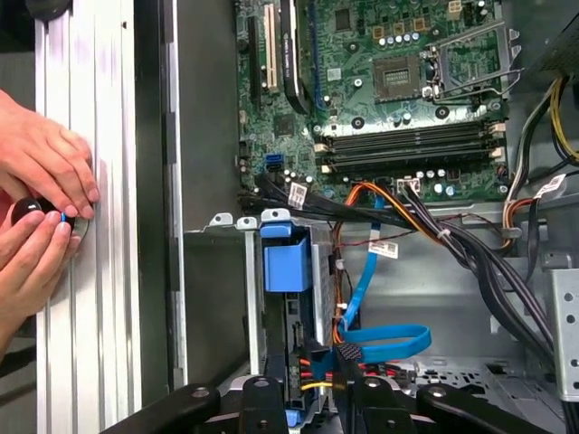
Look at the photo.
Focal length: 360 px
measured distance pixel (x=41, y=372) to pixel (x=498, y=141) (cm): 56.8
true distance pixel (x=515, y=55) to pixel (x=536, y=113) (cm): 5.1
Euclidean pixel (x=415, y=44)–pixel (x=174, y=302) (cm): 30.6
